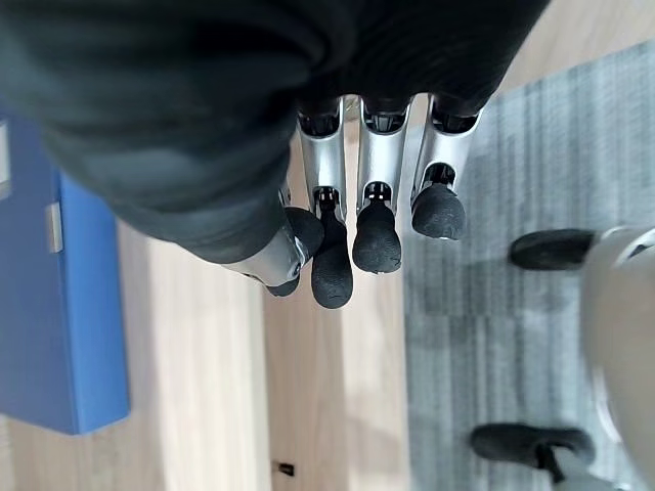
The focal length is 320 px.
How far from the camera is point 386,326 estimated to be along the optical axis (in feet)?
1.915

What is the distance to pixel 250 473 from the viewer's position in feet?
0.787

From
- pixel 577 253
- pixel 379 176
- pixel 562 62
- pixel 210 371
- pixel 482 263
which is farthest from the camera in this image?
pixel 482 263

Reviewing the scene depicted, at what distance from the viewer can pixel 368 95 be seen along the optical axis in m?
0.079

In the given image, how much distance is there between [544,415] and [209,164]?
0.703m

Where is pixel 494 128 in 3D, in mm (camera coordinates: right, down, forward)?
(320, -230, 561)

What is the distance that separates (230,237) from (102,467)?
37.1cm

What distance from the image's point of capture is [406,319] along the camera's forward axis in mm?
637

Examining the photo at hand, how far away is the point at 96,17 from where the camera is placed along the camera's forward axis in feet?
0.112

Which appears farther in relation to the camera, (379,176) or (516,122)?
(516,122)

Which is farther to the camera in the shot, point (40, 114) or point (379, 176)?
point (379, 176)

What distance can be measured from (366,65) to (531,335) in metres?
0.630

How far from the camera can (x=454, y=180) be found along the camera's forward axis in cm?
12.8

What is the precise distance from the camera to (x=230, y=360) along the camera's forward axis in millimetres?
243

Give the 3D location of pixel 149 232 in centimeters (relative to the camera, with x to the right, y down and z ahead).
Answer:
(-3.1, -0.5, 6.2)

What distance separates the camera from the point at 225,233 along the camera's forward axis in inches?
2.59

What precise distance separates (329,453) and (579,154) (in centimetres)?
68.8

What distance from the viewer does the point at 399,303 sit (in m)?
0.605

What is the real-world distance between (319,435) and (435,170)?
0.643 m

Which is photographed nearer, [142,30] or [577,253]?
[142,30]

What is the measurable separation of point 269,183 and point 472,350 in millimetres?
633

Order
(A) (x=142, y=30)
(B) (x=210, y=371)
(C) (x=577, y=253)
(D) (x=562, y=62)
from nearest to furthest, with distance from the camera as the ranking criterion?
(A) (x=142, y=30)
(B) (x=210, y=371)
(D) (x=562, y=62)
(C) (x=577, y=253)

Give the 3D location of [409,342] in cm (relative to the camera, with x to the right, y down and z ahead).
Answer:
(19.5, 16.2, 63.6)
